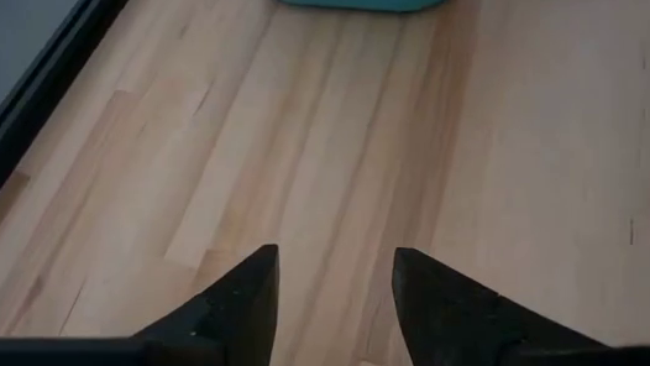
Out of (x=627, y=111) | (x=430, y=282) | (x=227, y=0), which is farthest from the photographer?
(x=227, y=0)

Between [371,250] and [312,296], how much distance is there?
1.54 inches

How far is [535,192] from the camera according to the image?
8.61 inches

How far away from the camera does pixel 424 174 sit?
229mm

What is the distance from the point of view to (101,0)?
1.007ft

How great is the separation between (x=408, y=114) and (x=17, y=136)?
0.845ft

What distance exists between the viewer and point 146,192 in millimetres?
241

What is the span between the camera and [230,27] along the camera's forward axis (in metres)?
0.298

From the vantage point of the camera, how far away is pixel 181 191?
0.782 feet

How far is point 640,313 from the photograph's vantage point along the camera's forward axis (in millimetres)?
187

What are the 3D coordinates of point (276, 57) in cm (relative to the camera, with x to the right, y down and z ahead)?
(-3.4, -8.7, 28.0)

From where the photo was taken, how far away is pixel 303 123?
25.3cm

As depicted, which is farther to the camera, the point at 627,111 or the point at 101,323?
the point at 627,111

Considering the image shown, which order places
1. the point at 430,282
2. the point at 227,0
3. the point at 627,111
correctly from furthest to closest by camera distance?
the point at 227,0 → the point at 627,111 → the point at 430,282

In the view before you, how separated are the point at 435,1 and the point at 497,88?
3.07 inches

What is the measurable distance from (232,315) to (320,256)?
14.9 centimetres

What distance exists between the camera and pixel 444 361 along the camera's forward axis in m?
0.077

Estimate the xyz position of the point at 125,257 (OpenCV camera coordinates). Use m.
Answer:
(-0.115, 0.043, 0.222)

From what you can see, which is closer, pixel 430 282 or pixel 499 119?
pixel 430 282

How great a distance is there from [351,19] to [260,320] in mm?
258

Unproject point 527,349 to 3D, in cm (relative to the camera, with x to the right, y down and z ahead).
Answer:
(2.9, 2.4, 5.7)

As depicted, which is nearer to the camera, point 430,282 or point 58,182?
point 430,282

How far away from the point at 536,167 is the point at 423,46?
0.108 m
